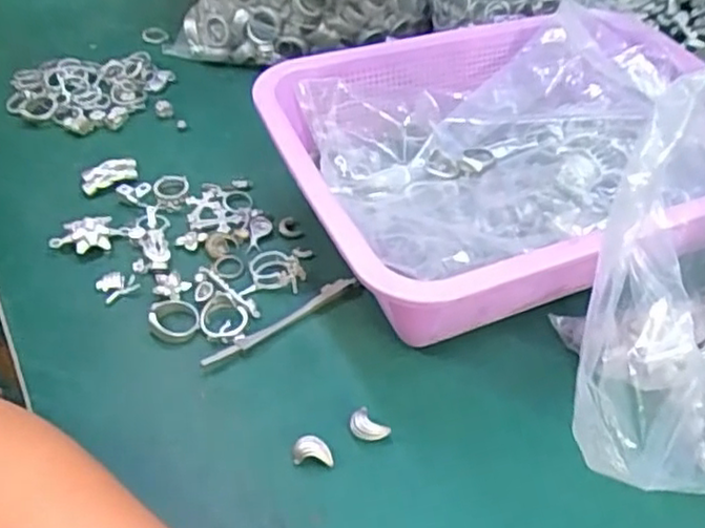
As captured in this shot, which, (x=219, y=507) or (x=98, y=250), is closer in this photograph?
(x=219, y=507)

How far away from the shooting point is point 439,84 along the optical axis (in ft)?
1.63

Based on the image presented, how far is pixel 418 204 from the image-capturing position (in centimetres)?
42.6

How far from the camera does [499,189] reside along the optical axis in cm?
43.3

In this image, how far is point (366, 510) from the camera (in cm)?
33.3

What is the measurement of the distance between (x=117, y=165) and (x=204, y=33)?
172 millimetres

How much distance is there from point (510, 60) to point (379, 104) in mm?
108

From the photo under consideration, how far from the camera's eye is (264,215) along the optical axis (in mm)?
466

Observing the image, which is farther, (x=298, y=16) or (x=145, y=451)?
(x=298, y=16)

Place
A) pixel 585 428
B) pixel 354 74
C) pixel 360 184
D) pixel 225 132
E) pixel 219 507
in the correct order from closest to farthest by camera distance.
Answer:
pixel 585 428 → pixel 219 507 → pixel 360 184 → pixel 354 74 → pixel 225 132

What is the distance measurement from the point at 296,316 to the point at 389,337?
0.179 feet

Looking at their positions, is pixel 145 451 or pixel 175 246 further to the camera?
pixel 175 246

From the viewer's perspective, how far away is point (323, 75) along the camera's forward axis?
45.3 centimetres

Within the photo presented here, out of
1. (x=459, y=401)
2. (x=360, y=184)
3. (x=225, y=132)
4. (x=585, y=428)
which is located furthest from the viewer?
(x=225, y=132)

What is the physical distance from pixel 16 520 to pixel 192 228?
22.4cm

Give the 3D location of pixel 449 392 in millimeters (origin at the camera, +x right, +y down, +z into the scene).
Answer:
(53, 69, 381)

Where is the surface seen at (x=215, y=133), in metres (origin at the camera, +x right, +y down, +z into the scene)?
(-0.102, -0.099, 0.542)

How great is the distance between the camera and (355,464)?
350 mm

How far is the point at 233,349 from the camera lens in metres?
0.39

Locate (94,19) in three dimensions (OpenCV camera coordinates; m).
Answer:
(-0.231, -0.220, 0.650)

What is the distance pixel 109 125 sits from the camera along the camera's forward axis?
0.53 m

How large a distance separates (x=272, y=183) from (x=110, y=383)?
0.18 metres

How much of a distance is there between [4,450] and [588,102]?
1.266ft
